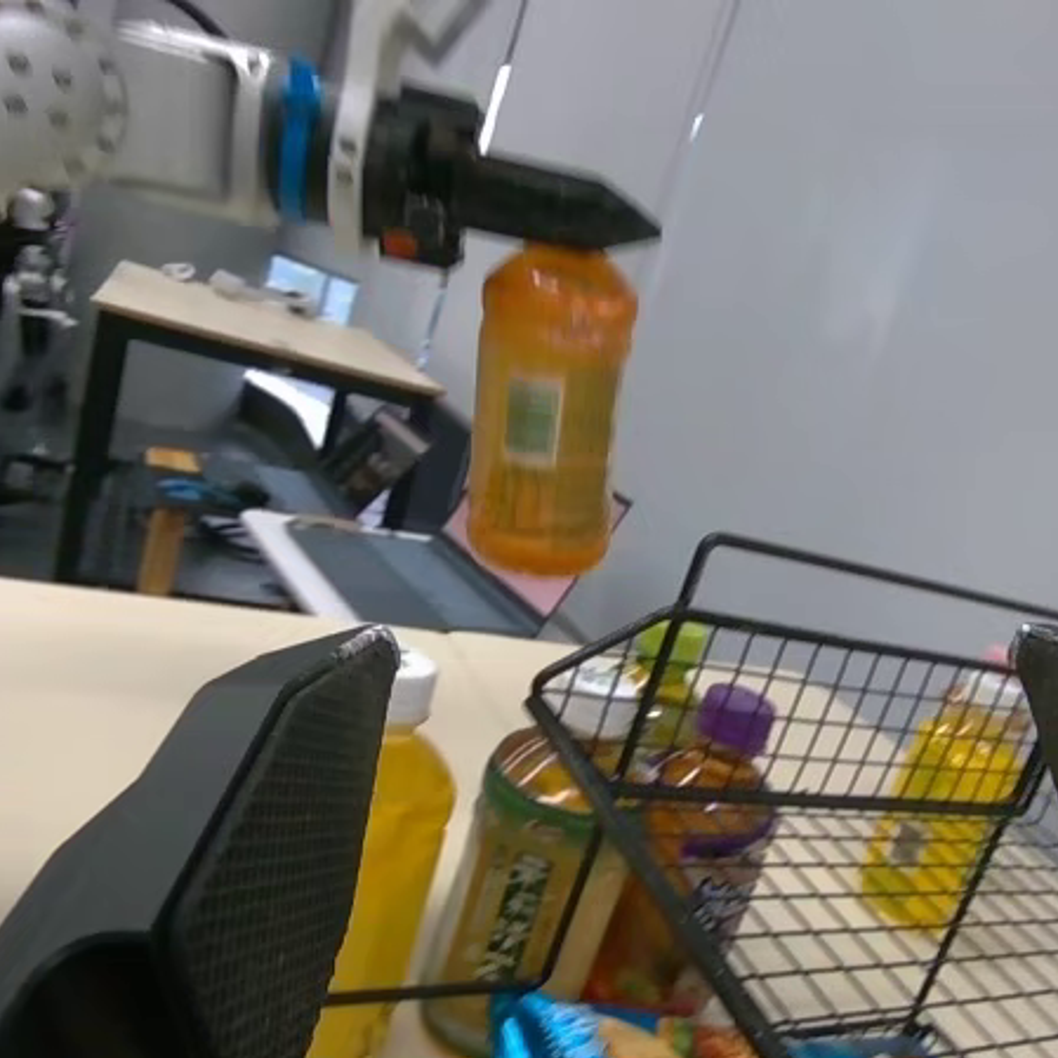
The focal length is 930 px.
[request] Let me know whether the orange bottle located at [559, 307] exceeds 100 millimetres in width.
a: Yes
b: No
[reply] b: No
[request] How far does the orange bottle located at [559, 307] extend at its longest?
a: 118 millimetres
b: 63 millimetres
c: 34 millimetres
[reply] a: 118 millimetres
